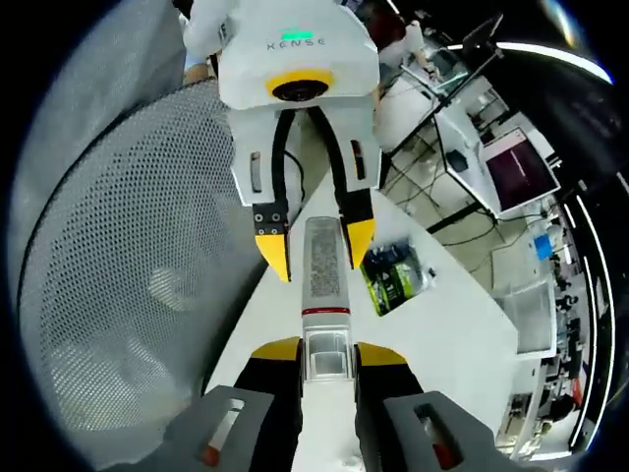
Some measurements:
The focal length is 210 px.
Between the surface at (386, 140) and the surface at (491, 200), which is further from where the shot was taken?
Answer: The surface at (386, 140) is the more distant one.
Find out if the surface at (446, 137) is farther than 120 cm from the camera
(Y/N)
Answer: N
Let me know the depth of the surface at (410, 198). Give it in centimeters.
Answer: Around 174.0 cm.
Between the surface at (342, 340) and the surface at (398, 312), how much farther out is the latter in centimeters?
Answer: Something like 24.2 cm.
